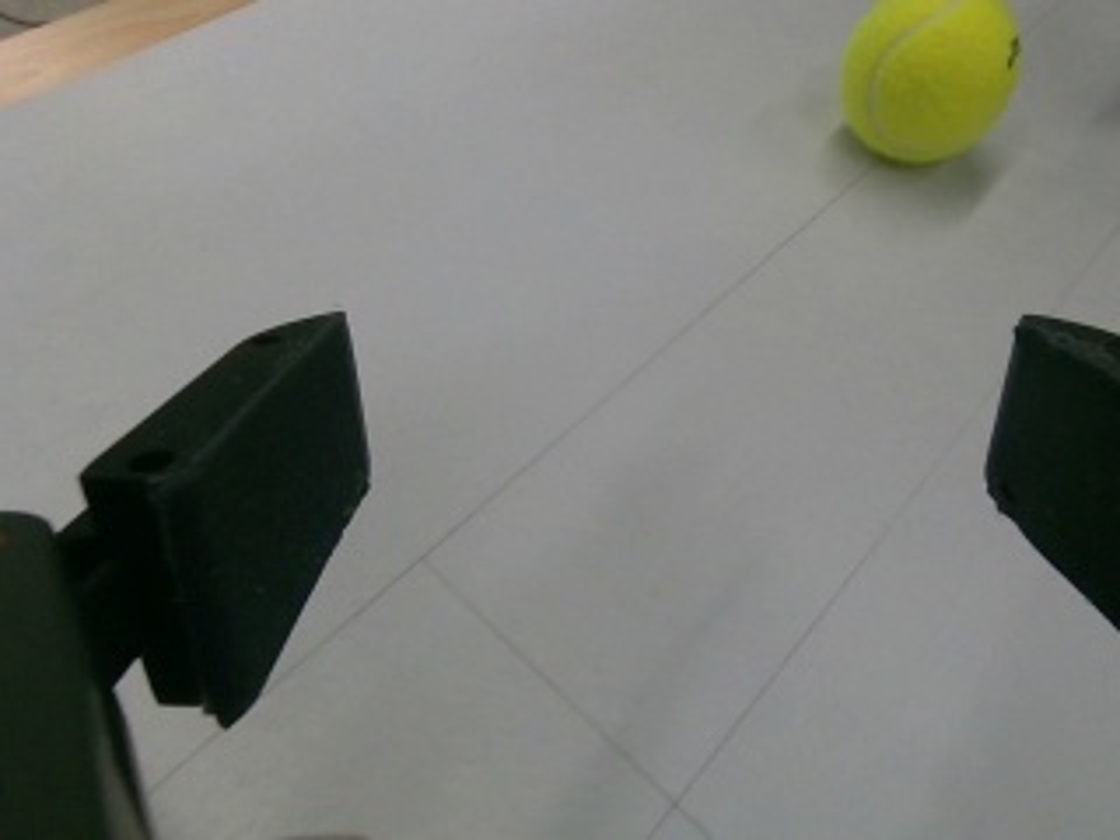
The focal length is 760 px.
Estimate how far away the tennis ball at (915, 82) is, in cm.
27.6
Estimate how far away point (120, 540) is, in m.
0.065
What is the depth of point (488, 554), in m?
0.210
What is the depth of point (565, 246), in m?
0.283
